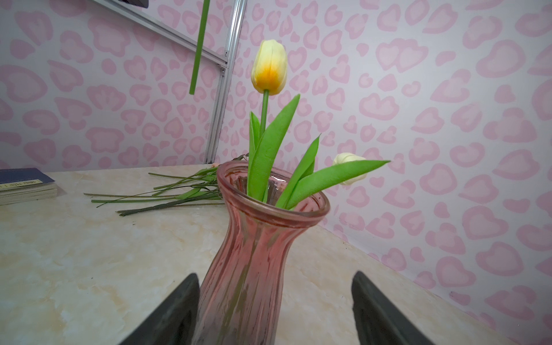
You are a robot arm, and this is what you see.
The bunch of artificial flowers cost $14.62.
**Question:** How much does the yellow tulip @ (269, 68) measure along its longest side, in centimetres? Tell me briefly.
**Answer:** Tip to tip, the yellow tulip @ (269, 68) measures about 4.5 centimeters.

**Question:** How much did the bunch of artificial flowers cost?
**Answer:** $14.62

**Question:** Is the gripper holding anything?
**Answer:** No, the gripper's fingers look open and don't appear to be holding anything.

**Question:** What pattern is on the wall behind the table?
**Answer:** The wall is covered in a pattern of pink hearts.

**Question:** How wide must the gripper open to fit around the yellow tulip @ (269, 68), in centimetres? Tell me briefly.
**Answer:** The true width of the yellow tulip @ (269, 68) is 3.1 centimeters.

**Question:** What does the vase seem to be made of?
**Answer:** The vase seems to be made of translucent pink glass or plastic.

